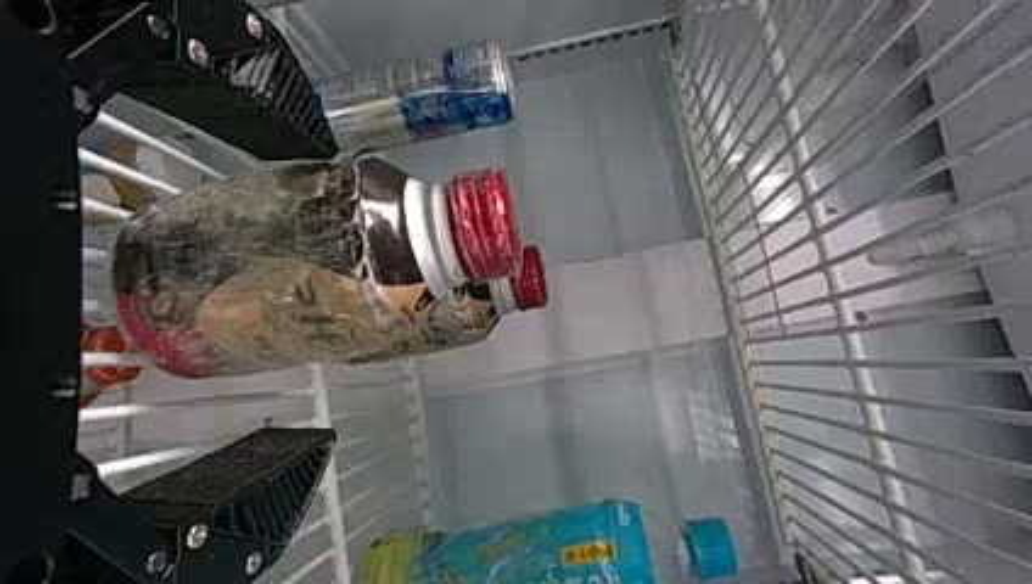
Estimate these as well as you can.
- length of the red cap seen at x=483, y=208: 1.4 in.
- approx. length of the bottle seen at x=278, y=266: 4.9 in.
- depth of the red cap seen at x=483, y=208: 6.5 in.
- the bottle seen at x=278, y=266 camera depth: 6.2 in.
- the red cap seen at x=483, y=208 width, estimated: 0.8 in.
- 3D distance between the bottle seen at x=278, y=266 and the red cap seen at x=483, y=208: 2.5 in.
